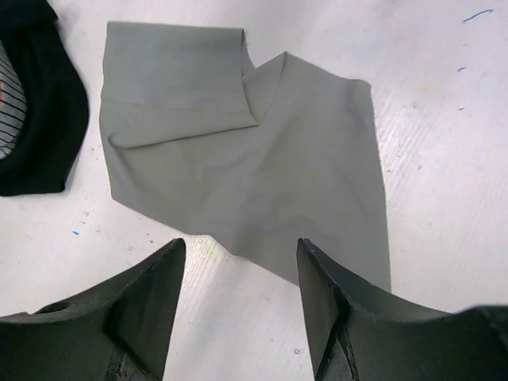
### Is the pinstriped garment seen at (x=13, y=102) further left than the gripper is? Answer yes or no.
yes

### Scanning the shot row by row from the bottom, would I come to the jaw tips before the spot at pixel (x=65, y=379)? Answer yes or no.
no

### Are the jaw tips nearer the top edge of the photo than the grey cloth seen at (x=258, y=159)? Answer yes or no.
no

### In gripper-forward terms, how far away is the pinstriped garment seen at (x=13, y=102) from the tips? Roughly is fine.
11 cm

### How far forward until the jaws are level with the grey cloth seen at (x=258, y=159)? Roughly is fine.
10 cm

